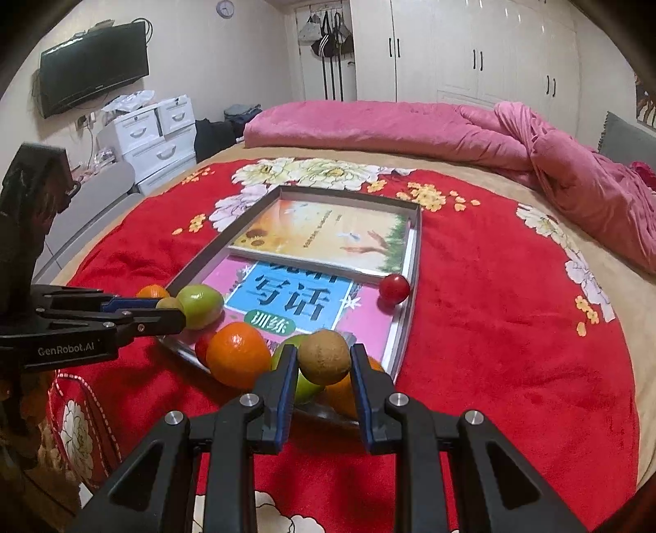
Find out if the point at (336, 312) is farther than 60 centimetres from the camera
Yes or no?

No

I want to know how far the point at (308, 103) is from the camera. Tell me briefly.

Looks like 75.1 centimetres.

If I'm looking through this camera, how far away is the point at (253, 151)? Tell me briefly.

About 71.8 centimetres.

